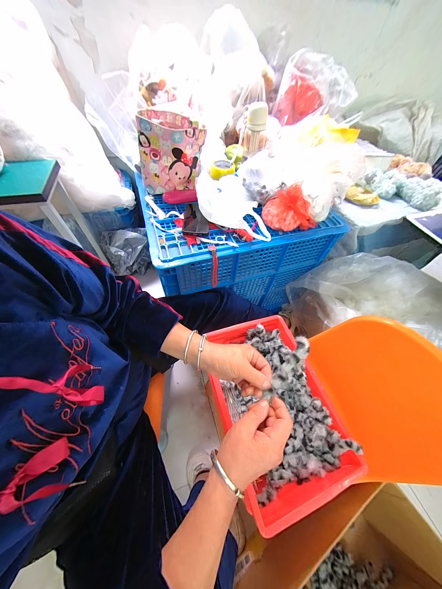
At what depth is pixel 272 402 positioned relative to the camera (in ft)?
0.964

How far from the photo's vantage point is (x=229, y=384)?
46.4 cm

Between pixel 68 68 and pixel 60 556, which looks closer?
pixel 60 556

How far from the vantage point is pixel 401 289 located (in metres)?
0.687

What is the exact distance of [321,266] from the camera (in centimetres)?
70.6

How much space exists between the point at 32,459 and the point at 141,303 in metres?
0.234

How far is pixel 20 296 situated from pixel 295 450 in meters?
0.531

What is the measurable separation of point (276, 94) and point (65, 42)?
2.927ft

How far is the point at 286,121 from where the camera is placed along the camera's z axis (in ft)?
2.838

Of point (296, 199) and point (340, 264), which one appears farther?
point (340, 264)

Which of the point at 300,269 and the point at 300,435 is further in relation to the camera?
the point at 300,269

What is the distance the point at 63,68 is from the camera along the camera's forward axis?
2.567 feet

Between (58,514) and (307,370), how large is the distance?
50.4 cm

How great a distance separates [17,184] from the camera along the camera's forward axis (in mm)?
624

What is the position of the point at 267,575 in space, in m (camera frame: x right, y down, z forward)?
(0.101, 0.609, 0.404)

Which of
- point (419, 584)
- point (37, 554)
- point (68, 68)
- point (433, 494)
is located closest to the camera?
point (37, 554)

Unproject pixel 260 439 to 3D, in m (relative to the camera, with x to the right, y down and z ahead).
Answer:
(0.053, 0.198, 0.254)

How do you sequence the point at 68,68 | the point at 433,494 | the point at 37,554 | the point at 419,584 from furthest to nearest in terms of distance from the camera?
the point at 68,68 → the point at 433,494 → the point at 419,584 → the point at 37,554

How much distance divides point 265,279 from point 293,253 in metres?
0.138

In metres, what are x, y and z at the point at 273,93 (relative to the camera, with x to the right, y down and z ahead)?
(0.258, -0.983, 0.910)

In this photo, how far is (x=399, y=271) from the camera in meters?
0.658

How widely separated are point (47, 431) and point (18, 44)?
1.127 m

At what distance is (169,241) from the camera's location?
53.7 centimetres
